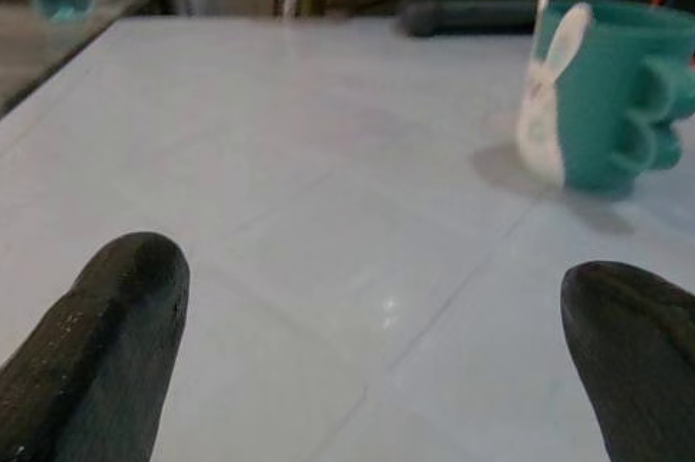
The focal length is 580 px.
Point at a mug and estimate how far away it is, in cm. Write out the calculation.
Pixel: (612, 93)
Opposite edges: (526, 82), (693, 112)
Span in pixels = sqrt((693 - 526)^2 + (112 - 82)^2) = 170 px
Physical span: about 8.3 cm
Depth = focal length * physical span / span in pixels = 580 * 8.3 / 170 = 28.3 cm
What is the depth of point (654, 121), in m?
0.27
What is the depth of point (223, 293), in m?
0.25
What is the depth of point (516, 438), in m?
0.19
